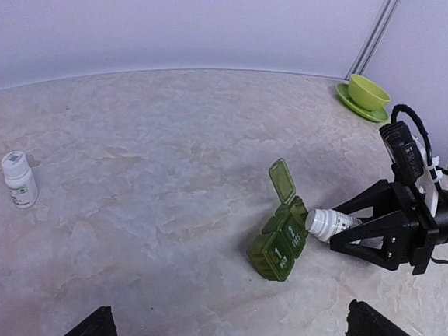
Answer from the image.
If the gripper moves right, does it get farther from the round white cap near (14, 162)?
yes

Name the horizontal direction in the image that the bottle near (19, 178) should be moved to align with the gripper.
right

